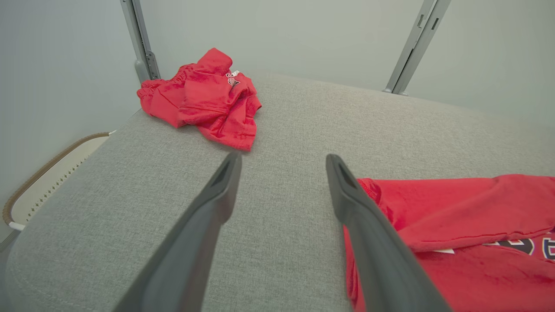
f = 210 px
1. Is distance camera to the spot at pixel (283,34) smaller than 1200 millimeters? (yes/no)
Yes.
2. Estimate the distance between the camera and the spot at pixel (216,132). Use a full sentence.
The camera sees the spot at pixel (216,132) at a depth of 292 millimeters.
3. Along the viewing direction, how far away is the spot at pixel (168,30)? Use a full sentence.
From the viewpoint of this photo, the spot at pixel (168,30) is 790 millimeters away.
